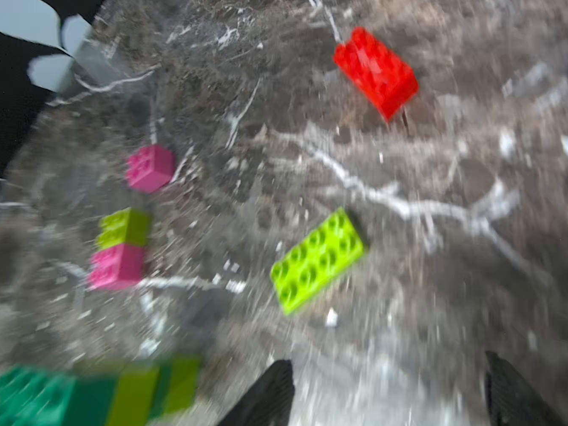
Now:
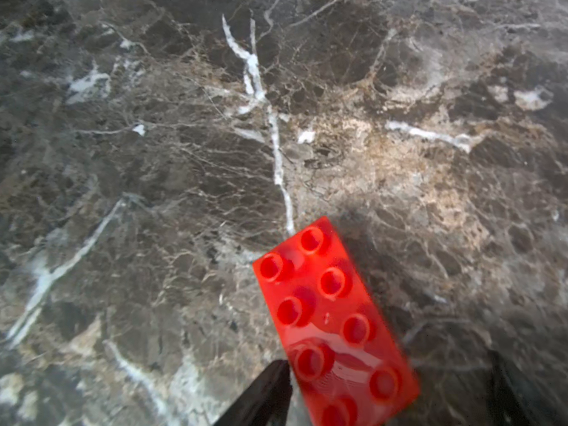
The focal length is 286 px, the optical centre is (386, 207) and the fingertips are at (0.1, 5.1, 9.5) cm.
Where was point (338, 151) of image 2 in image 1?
[366, 12]
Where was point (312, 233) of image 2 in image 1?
[355, 35]
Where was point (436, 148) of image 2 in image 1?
out of view
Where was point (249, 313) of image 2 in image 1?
[334, 95]
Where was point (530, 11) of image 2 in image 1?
out of view
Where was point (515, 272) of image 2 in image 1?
[463, 26]
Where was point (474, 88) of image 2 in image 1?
out of view
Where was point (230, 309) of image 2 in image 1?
[325, 97]
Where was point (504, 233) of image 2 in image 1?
[457, 11]
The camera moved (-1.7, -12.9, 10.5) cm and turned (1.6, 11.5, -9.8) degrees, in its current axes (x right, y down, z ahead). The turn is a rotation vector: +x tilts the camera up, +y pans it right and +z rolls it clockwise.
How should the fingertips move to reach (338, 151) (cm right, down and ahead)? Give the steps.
In image 1: (366, 12)
Lens distortion: small, but non-square pixels can throw off triangulation
Depth by eye ≈ 13.9 cm
Right of the camera ≈ -2.3 cm
Down from the camera ≈ -2.5 cm
Offset = (right, down, depth) − fingertips = (-2.3, -2.5, 13.9) − (0.1, 5.1, 9.5) = (-2.4, -7.6, 4.4) cm
Between the fingers? no
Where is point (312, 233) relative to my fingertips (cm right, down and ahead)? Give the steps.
In image 1: (355, 35)
Lens distortion: small, but non-square pixels can throw off triangulation
Depth by eye ≈ 10.3 cm
Right of the camera = (x − centre x) × depth ÷ focal length = (312 − 386) × 10.3 ÷ 286 = -2.7 cm
Down from the camera = (y − centre y) × depth ÷ focal length = (233 − 207) × 10.3 ÷ 286 = 0.9 cm
Offset = (right, down, depth) − fingertips = (-2.7, 0.9, 10.3) − (0.1, 5.1, 9.5) = (-2.8, -4.2, 0.8) cm
Between the fingers? no
